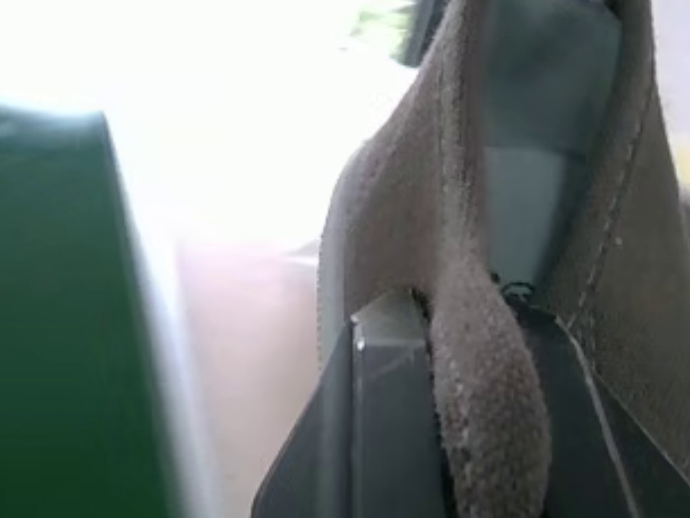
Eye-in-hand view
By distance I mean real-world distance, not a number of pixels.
Give me the direct distance from point <473, 243> to point <648, 263>.
It's about 2.8 cm.
How far into the scene is point <473, 243>, counting from the camera?
That's 8.9 cm.
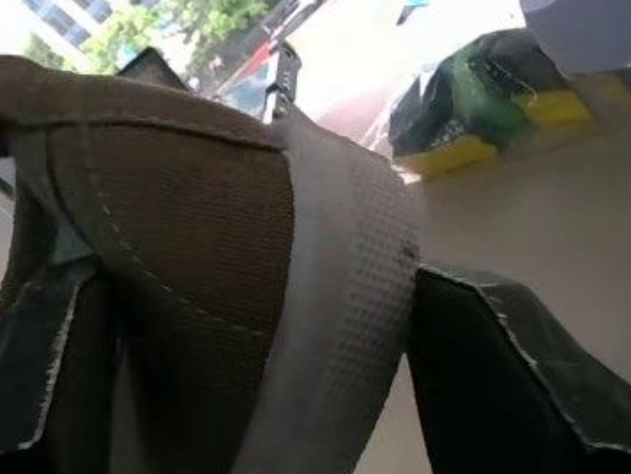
Give me the direct distance from point <440, 305> to point <352, 324>.
It's about 1.1 cm.
How far into the scene is point <334, 338>, counting from the camera?
That's 8.7 cm.
